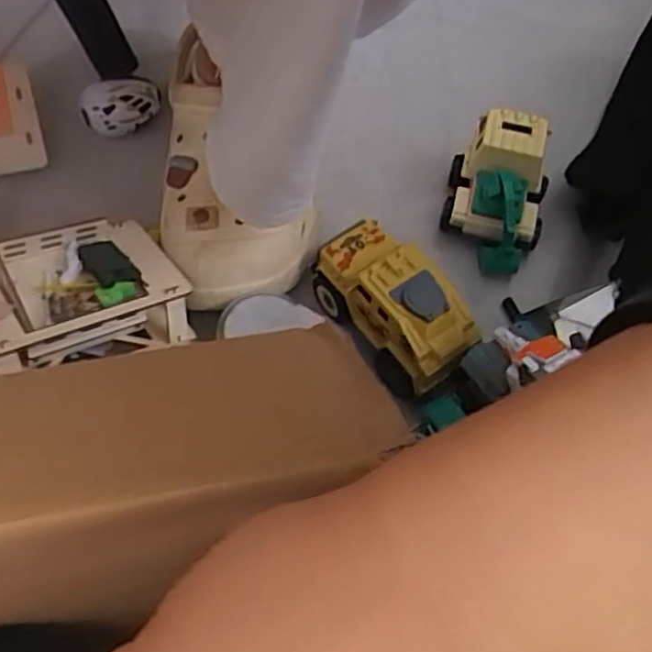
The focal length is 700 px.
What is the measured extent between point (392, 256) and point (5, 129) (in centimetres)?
29.8

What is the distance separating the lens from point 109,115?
51.5cm

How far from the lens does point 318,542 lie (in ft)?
0.328

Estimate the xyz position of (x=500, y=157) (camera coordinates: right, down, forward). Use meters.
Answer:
(0.122, -0.118, 0.485)

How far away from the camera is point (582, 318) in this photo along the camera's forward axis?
48.5 centimetres

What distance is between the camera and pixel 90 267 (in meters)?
0.425

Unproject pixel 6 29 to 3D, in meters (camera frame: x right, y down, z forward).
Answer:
(-0.296, -0.275, 0.655)

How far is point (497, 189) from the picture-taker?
0.471 m

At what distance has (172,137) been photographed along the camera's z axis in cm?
47.0

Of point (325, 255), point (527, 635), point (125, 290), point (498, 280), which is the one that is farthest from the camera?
point (498, 280)

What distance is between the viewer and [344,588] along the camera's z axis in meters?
0.096

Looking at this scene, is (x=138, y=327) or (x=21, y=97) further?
(x=21, y=97)

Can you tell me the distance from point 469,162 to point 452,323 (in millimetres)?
142

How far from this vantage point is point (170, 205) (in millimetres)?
453

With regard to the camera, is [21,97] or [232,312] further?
[21,97]

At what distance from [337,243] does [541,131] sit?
0.541 ft

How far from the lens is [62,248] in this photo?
1.395ft

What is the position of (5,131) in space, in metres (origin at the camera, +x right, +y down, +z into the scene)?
(-0.229, -0.140, 0.507)

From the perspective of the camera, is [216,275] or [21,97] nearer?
[216,275]

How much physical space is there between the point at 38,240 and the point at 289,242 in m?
0.151

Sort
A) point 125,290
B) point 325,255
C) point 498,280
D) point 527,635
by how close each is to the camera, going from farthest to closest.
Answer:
point 498,280
point 325,255
point 125,290
point 527,635

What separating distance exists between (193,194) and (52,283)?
0.102 meters

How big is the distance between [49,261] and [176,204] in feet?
0.277
